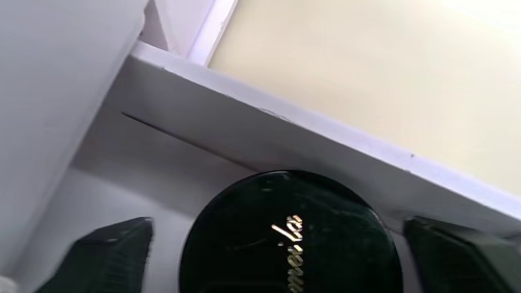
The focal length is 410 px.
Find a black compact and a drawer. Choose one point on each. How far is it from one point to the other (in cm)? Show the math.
Black compact: pixel (291, 290), depth ~ 7.9 cm
Drawer: pixel (180, 130), depth ~ 11.7 cm
Gap across the image ~ 4.5 cm
Depth gap = 11.7 - 7.9 = 3.8 cm
Total distance = sqrt(gap across the image**2 + depth gap**2) = sqrt(4.5**2 + 3.8**2) = 5.9 cm
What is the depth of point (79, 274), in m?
0.063
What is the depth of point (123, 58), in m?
0.084
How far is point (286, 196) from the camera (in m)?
0.083
